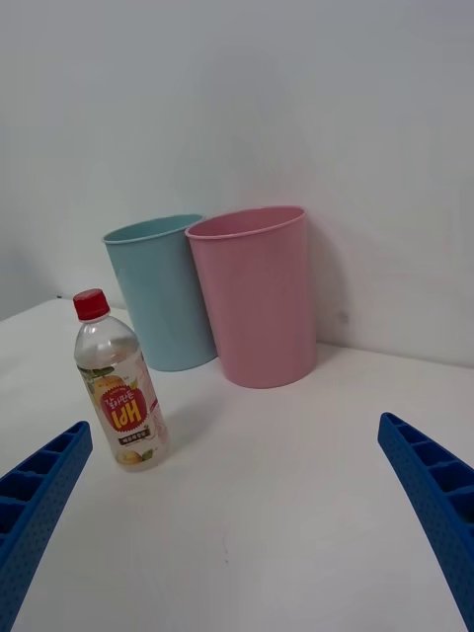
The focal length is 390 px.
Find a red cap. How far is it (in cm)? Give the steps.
Location: (89, 303)
Edges: (76, 309), (105, 299)
Apparent size = sqrt((105 - 76)^2 + (309 - 299)^2) = 31 px
True size: about 2.9 cm
Depth = focal length * true size / apparent size = 390 * 2.9 / 31 = 36.5 cm
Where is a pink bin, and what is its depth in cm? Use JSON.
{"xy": [256, 286], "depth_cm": 47.6}
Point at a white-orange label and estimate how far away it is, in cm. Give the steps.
Location: (125, 402)
Edges: (98, 419), (156, 400)
Apparent size = sqrt((156 - 98)^2 + (419 - 400)^2) = 61 px
True size: about 6.5 cm
Depth = focal length * true size / apparent size = 390 * 6.5 / 61 = 41.6 cm
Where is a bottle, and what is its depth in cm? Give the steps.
Location: (113, 365)
Edges: (88, 389), (148, 369)
Apparent size = sqrt((148 - 88)^2 + (389 - 369)^2) = 63 px
True size: about 6.5 cm
Depth = focal length * true size / apparent size = 390 * 6.5 / 63 = 40.2 cm
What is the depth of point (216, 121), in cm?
57.7
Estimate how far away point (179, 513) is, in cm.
38.0
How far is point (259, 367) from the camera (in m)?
0.53
